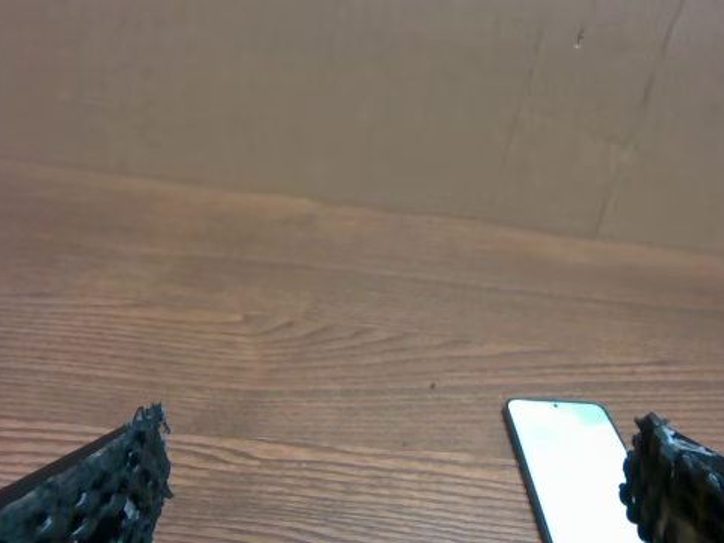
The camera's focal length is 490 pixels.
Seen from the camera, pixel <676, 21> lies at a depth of 20 inches.
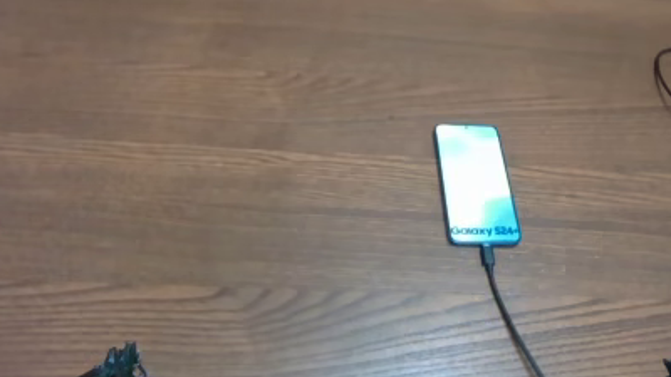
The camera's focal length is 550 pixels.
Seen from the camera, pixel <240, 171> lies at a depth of 23 inches.
